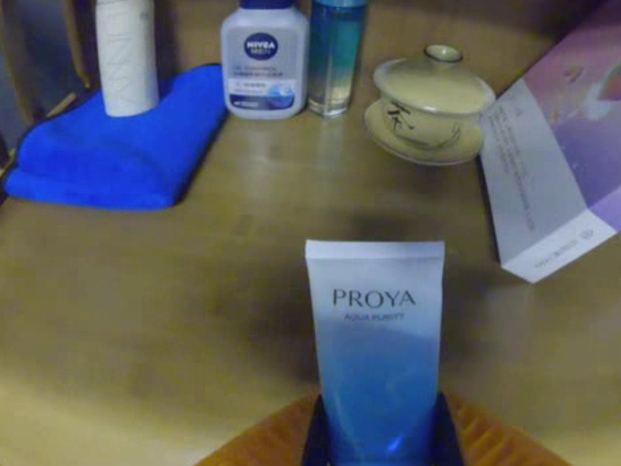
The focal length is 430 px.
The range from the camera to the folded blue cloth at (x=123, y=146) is 252 mm.
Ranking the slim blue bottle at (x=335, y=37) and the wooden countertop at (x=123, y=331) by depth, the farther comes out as the slim blue bottle.
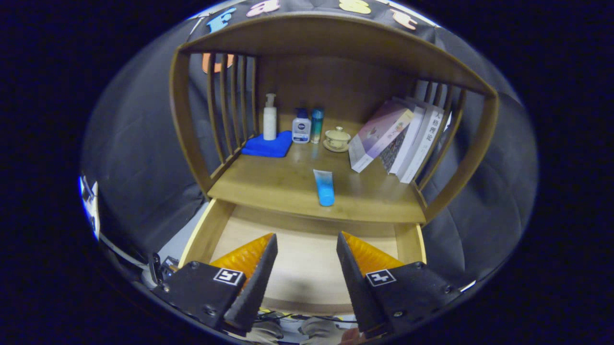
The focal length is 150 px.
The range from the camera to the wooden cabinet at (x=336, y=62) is 356 mm.
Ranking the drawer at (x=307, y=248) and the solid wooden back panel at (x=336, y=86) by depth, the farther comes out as the solid wooden back panel.
